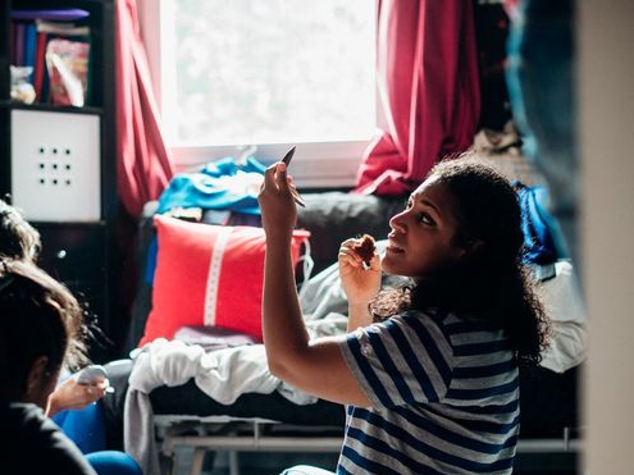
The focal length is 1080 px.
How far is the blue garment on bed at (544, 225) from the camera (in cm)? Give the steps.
Edges: (536, 184), (544, 265)
Real size ≈ 21.6 cm
Size in pixels = √((544 − 536)² + (265 − 184)²) = 81 px
Depth = focal length × real size ÷ size in pixels = 1080 × 21.6 ÷ 81 = 288.0 cm
